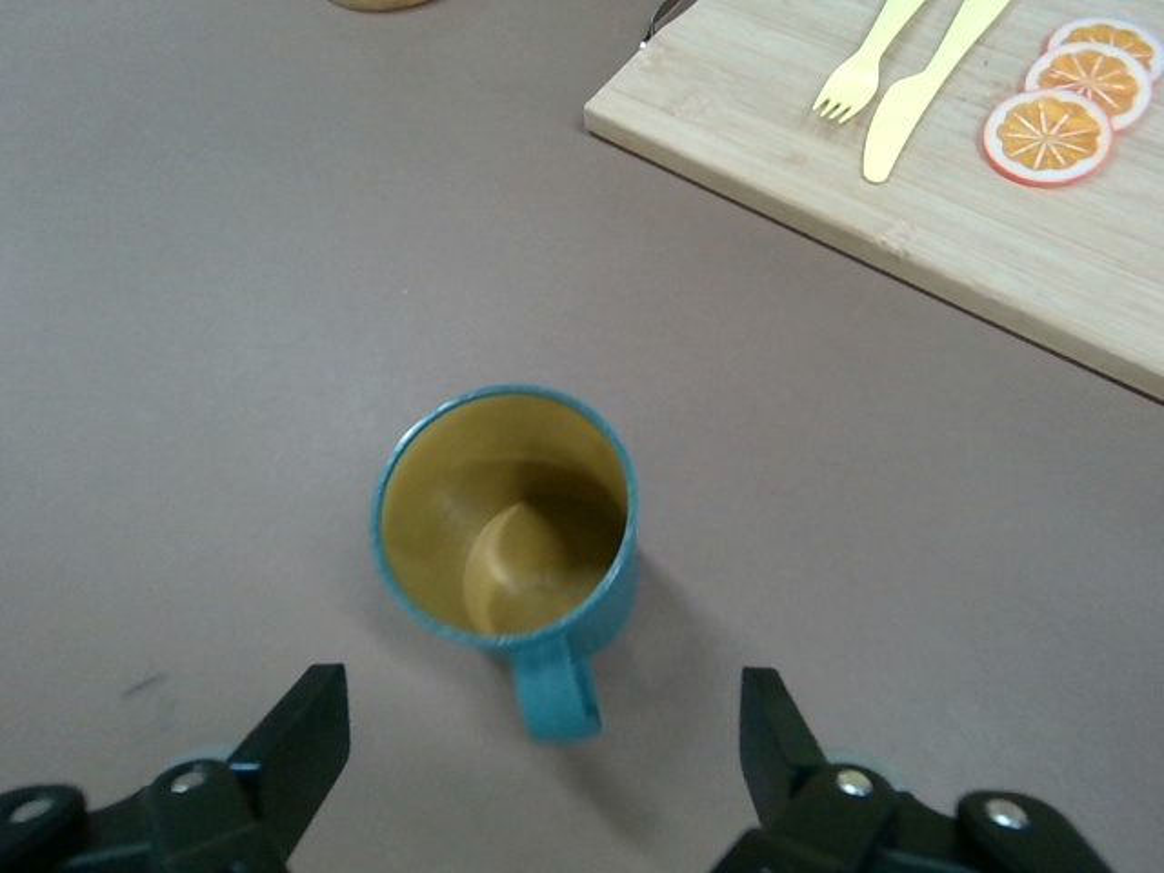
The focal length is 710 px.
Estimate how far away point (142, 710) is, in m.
0.295
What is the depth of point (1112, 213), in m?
0.334
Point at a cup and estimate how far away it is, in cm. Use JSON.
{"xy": [506, 495], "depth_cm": 30.3}
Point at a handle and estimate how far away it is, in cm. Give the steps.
Position in the image: (551, 677)
Edges: (542, 641), (568, 741)
Size in pixels = sqrt((568 - 542)^2 + (741 - 641)^2) = 103 px
Real size ≈ 3.2 cm
Distance = focal length * real size / size in pixels = 710 * 3.2 / 103 = 22.1 cm
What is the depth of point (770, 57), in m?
0.400
